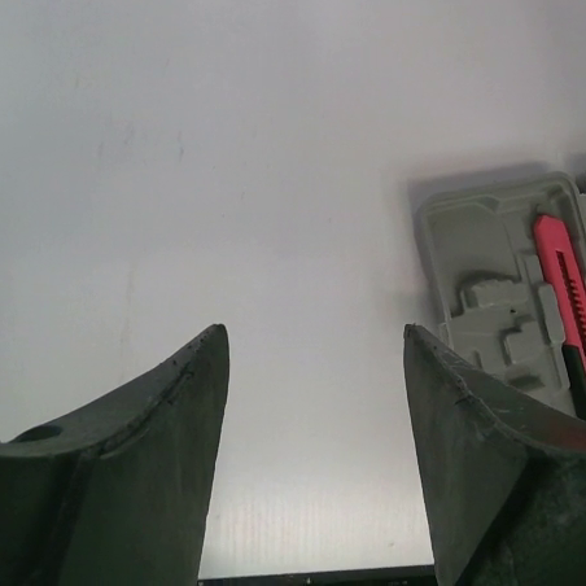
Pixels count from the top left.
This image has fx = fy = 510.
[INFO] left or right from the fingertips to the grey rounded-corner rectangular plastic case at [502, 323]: Right
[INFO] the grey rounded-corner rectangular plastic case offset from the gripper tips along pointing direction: 11 centimetres
